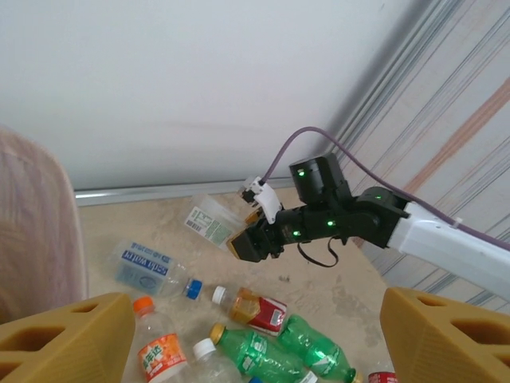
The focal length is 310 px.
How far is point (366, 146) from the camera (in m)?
0.932
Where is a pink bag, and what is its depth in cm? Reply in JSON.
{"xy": [43, 267], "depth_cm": 29.9}
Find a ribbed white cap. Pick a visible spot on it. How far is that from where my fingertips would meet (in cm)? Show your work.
Where the fingertips would meet: pixel (254, 303), depth ~ 9.4 cm
Ribbed white cap: pixel (204, 347), depth ~ 45.8 cm
Ahead = object depth - fingertip depth = 45.8 - 9.4 = 36.4 cm
Right of the fingertips ~ -7.1 cm
Down from the fingertips ~ 20.0 cm
Distance = sqrt(ahead**2 + right**2 + down**2) = sqrt(36.4**2 + (-7.1)**2 + 20.0**2) = 42.1 cm
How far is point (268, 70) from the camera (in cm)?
72.4
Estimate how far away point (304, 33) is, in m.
0.697
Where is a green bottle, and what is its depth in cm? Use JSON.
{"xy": [257, 357], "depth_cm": 47.0}
